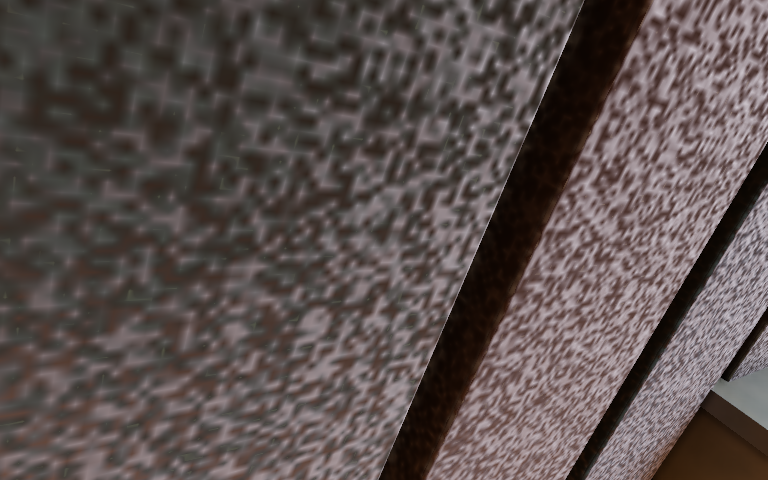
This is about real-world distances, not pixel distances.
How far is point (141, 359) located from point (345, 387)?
62 millimetres

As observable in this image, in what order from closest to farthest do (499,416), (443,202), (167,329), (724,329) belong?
(167,329)
(443,202)
(499,416)
(724,329)

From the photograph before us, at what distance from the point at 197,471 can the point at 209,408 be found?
0.070ft

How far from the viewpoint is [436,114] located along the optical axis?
0.133 meters

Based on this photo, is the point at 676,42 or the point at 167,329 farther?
the point at 676,42

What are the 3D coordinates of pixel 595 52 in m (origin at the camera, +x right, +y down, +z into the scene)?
(0.061, -0.054, 0.168)

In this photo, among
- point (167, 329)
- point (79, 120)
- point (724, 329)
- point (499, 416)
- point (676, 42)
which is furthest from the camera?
point (724, 329)

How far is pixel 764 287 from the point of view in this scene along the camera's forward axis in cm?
35.6

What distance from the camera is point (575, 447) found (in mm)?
306

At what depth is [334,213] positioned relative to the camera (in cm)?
13.1

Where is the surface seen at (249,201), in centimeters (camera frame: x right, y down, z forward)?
(-2.7, -0.8, 11.6)

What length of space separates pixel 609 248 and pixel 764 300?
0.738 ft

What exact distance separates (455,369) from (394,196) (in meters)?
0.095

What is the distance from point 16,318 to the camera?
0.333 feet

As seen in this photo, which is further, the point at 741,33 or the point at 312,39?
the point at 741,33

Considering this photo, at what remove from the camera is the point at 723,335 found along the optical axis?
0.358 metres

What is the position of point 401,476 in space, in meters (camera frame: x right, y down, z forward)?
(0.007, 0.094, 0.234)

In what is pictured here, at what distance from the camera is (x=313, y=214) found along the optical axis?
0.127 m

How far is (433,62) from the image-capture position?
0.125 m

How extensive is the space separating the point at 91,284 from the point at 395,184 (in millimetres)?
67

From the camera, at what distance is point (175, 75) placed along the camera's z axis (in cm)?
9.6

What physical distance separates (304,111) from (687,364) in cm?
31.8

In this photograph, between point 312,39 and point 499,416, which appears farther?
point 499,416
